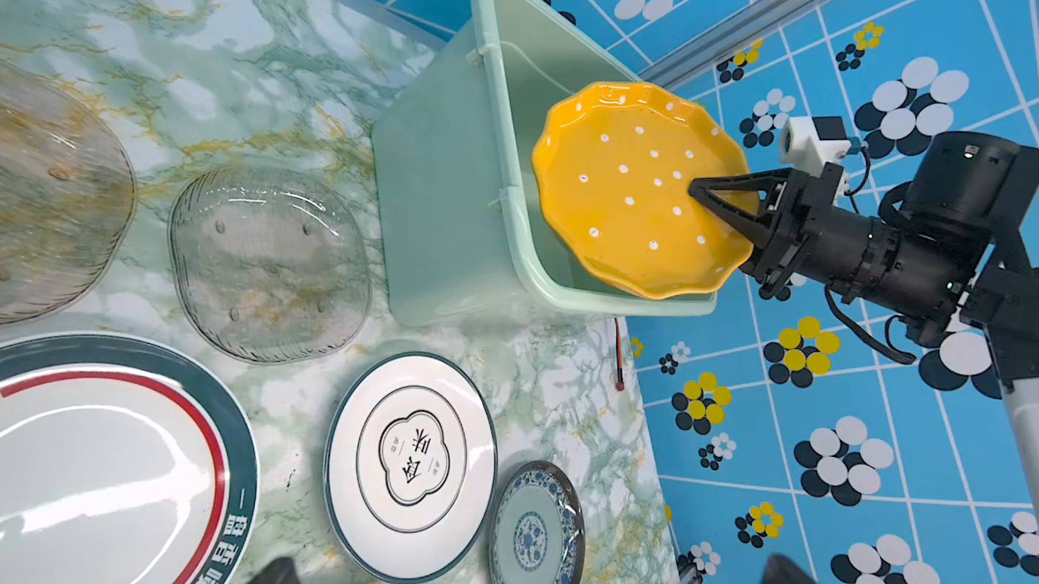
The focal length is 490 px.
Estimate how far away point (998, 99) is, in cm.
56.9
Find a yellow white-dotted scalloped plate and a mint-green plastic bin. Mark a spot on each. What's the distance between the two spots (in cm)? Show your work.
Yellow white-dotted scalloped plate: pixel (625, 144), depth ~ 43.4 cm
Mint-green plastic bin: pixel (475, 253), depth ~ 36.3 cm
Difference across the image ~ 15.9 cm
Depth difference = 43.4 - 36.3 = 7.1 cm
Straight-line distance = sqrt(difference across the image**2 + depth difference**2) = sqrt(15.9**2 + 7.1**2) = 17.4 cm
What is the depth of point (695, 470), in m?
0.791
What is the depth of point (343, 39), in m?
0.504
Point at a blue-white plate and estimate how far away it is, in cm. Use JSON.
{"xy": [538, 524], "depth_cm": 55.5}
